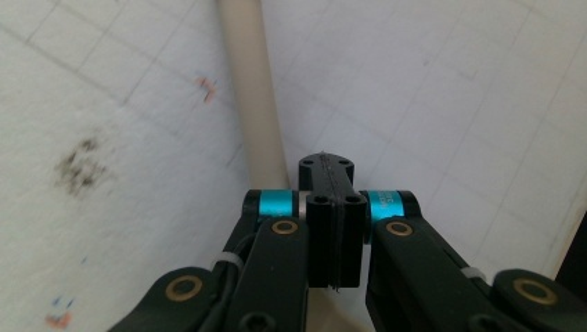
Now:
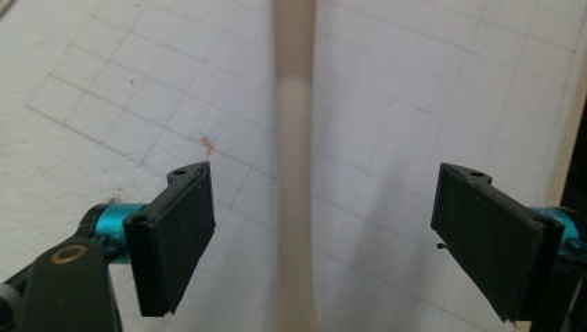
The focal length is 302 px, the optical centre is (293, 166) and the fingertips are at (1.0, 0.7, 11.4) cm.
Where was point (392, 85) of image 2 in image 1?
[434, 40]
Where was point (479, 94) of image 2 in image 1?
[534, 64]
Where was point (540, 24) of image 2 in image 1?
out of view
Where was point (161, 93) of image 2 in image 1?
[152, 17]
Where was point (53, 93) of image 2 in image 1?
[14, 1]
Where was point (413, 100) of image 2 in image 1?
[456, 61]
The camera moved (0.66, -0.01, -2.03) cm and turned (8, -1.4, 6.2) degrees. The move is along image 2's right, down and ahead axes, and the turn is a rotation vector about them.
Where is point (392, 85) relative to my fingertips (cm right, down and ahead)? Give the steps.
Match in image 1: (434, 40)
Lens distortion: small
Without the rotation = (434, 40) rotated by (-8, 1.4, -6.2) degrees = (424, 72)
Shift in x = 424 − 392 = 32 px
Pixels from centre = 424 − 293 = 131 px
Depth = (focal length × move right − pixels from centre × move ahead) / shift = (302 × 0.66 − 131 × (-2.03)) / 32 = (199.32 − (-265.93)) / 32 = 465.25 / 32 = 14.5 cm
Right of the camera = (x − centre x) × depth / focal length = (392 − 293) × 14.5 / 302 = 4.8 cm
Down from the camera = (y − centre y) × depth / focal length = (85 − 166) × 14.5 / 302 = -3.9 cm
From the fingertips = (right, down, depth) − fingertips = (4.8, -3.9, 14.5) − (1.0, 0.7, 11.4) = (3.8, -4.6, 3.1) cm
Between the fingers? no
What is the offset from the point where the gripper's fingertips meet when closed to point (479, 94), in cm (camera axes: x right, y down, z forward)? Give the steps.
Match in image 1: (534, 64)
Lens distortion: small
Without the rotation = (534, 64) rotated by (-8, 1.4, -6.2) degrees = (526, 83)
Shift in x = 526 − 479 = 47 px
Pixels from centre = 526 − 293 = 233 px
Depth = (focal length × move right − pixels from centre × move ahead) / shift = (302 × 0.66 − 233 × (-2.03)) / 47 = (199.32 − (-472.99)) / 47 = 672.31 / 47 = 14.3 cm
Right of the camera = (x − centre x) × depth / focal length = (479 − 293) × 14.3 / 302 = 8.8 cm
Down from the camera = (y − centre y) × depth / focal length = (94 − 166) × 14.3 / 302 = -3.4 cm
From the fingertips = (right, down, depth) − fingertips = (8.8, -3.4, 14.3) − (1.0, 0.7, 11.4) = (7.8, -4.1, 2.9) cm
Between the fingers? no
